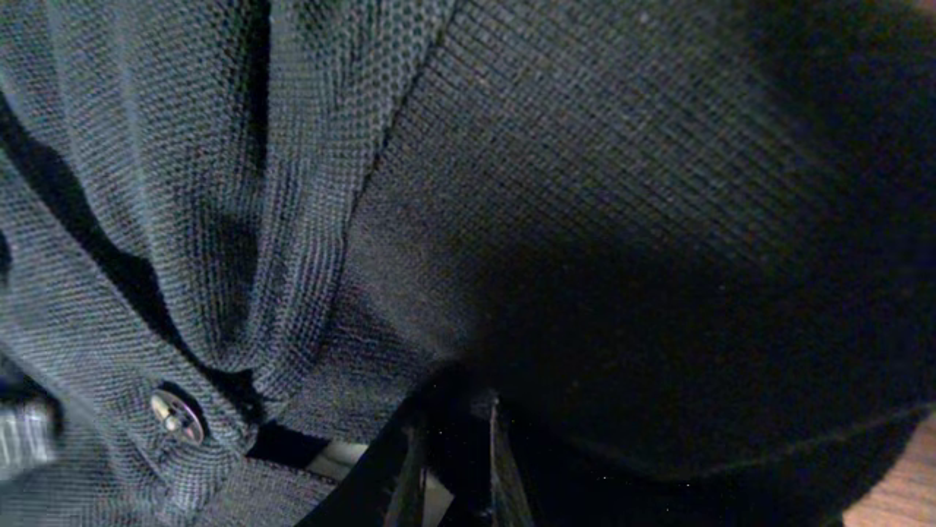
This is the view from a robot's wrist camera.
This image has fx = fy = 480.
three-part gripper move to the fabric seen at (587,196)	2 centimetres to the right, 5 centimetres up, 0 centimetres back
